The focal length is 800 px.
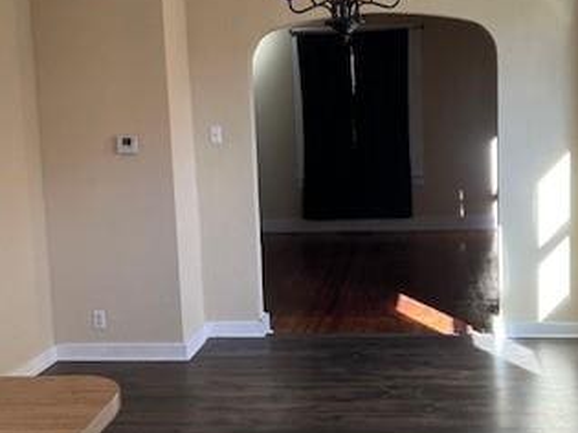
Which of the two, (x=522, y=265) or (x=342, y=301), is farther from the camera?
(x=342, y=301)

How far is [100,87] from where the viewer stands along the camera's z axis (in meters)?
4.72

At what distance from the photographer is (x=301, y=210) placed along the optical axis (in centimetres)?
943

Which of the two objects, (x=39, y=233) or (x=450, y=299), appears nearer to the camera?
(x=39, y=233)

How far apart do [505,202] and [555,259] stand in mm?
467

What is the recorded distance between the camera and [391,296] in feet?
20.5

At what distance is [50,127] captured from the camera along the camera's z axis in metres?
4.80

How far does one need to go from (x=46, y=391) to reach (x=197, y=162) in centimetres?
354

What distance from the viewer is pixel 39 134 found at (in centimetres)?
481

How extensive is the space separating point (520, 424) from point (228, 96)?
8.73 feet

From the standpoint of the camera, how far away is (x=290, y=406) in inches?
160

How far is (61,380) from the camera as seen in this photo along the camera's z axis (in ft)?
5.82

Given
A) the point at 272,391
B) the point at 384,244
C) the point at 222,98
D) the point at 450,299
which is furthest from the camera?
the point at 384,244

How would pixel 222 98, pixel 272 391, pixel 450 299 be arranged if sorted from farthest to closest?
1. pixel 450 299
2. pixel 222 98
3. pixel 272 391

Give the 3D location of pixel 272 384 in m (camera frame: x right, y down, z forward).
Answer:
(-0.09, 0.91, 4.40)

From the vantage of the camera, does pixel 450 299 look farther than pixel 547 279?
Yes

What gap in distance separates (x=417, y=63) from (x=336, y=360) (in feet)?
16.2

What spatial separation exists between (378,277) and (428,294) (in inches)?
30.1

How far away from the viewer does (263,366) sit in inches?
186

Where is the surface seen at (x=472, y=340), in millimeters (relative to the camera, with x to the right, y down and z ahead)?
(1148, 772, 4983)

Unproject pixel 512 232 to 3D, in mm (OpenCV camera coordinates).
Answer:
(1381, 96, 4887)

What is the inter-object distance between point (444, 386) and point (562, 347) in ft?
3.19

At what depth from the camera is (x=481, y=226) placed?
8.97 metres
